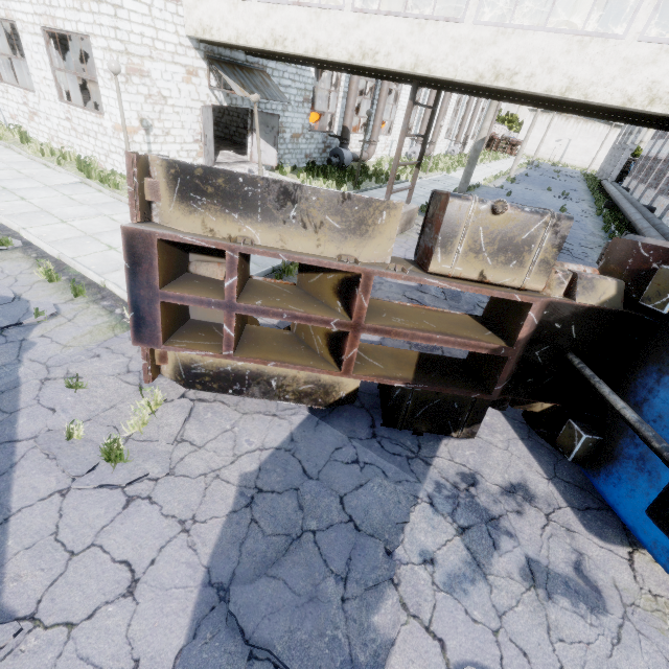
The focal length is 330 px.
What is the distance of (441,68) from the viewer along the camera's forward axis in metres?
8.12

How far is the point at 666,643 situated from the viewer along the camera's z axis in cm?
323

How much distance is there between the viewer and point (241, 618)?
2.69 m

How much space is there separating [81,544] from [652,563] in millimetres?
6084

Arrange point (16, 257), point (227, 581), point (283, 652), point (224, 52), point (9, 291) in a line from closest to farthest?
point (283, 652), point (227, 581), point (9, 291), point (16, 257), point (224, 52)

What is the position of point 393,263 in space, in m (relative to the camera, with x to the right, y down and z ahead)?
(0.66, -0.79, 3.73)

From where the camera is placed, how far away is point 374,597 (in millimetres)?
3111

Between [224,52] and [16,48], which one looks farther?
[16,48]

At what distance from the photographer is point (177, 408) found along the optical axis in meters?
4.39

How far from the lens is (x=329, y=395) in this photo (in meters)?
4.59

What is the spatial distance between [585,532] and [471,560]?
5.37 feet

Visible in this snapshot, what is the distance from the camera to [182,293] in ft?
12.3

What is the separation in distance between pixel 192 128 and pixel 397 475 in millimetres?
14673

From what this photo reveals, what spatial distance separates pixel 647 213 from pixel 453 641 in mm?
25600

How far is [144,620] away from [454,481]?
3480 mm

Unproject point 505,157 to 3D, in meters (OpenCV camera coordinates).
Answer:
(28.76, -29.81, 56.28)

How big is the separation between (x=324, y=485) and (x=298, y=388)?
50.0 inches

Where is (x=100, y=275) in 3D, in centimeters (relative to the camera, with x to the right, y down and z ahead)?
(-471, -119, 674)

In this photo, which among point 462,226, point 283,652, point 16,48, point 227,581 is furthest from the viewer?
point 16,48

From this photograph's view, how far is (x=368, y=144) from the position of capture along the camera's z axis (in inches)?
981

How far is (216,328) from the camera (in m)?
4.62

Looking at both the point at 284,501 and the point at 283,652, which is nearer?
the point at 283,652

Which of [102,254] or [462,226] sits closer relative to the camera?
[462,226]
